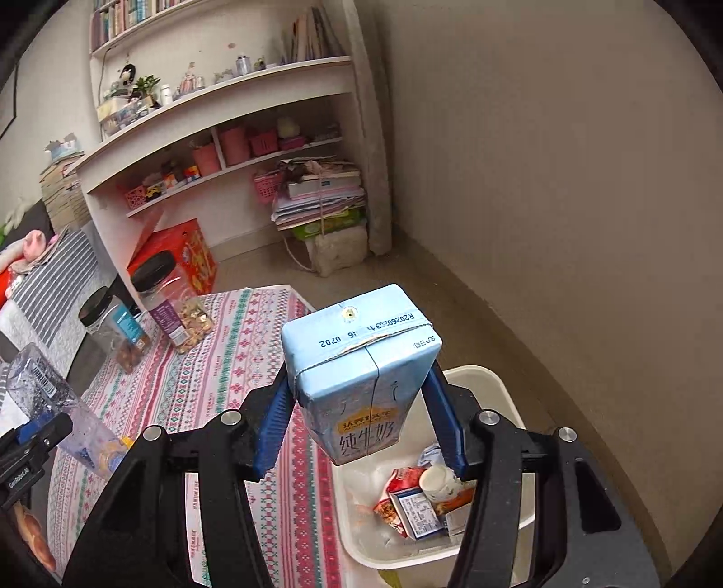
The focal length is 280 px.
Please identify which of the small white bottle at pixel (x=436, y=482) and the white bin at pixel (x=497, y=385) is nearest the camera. the white bin
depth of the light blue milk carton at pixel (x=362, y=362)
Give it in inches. I'd estimate 3.4 in.
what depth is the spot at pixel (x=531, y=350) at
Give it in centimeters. That's 53.5 cm.
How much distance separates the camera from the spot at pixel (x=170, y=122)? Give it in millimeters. I'd say 548 mm.
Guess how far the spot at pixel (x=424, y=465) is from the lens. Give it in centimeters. The spot at pixel (x=424, y=465) sits about 42.0 cm away.
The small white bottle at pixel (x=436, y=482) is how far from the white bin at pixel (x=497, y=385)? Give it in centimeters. They're about 19.7 cm apart.
